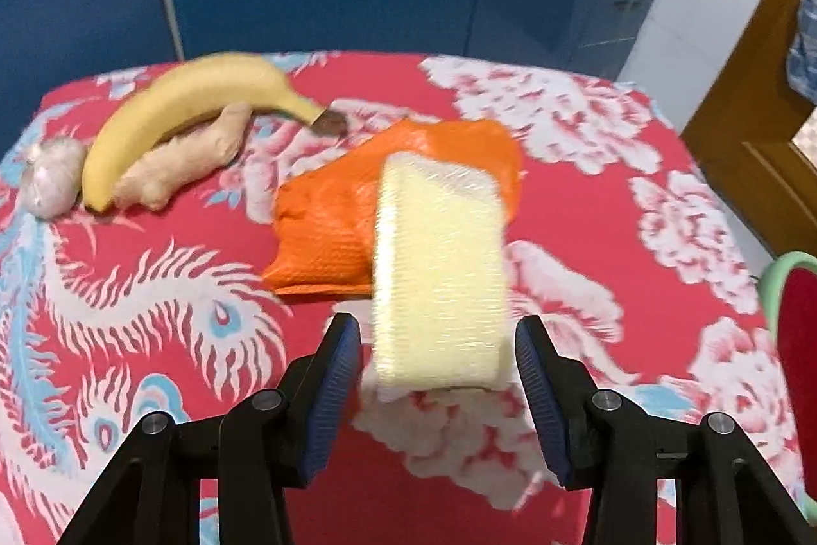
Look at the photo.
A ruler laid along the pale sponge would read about 8.0 cm.
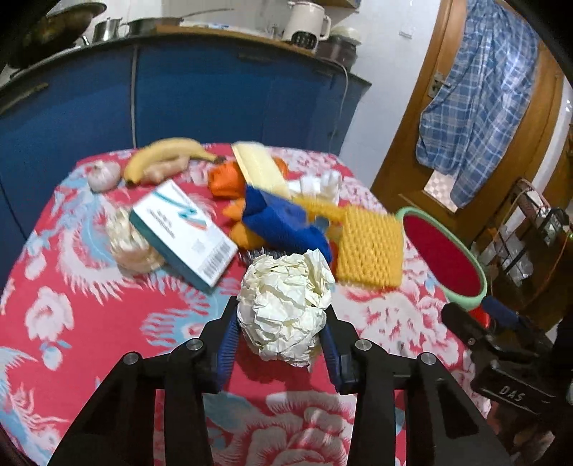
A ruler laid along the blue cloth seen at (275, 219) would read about 7.9 cm.
